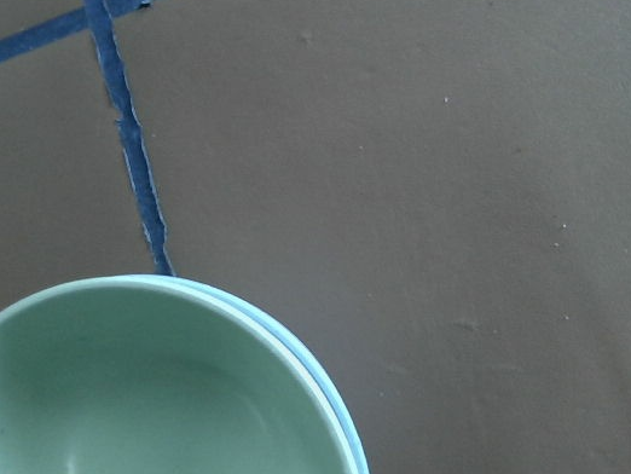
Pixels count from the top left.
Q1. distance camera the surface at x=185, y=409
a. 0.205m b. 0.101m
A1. a

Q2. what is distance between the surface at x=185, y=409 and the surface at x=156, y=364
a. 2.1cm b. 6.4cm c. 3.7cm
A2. a

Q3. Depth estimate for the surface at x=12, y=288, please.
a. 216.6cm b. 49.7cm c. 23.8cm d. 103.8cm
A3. c

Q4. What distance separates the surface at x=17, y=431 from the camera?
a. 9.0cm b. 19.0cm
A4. b

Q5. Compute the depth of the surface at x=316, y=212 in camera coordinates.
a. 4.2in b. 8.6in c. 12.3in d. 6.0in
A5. b

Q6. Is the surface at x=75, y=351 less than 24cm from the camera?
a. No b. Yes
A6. b

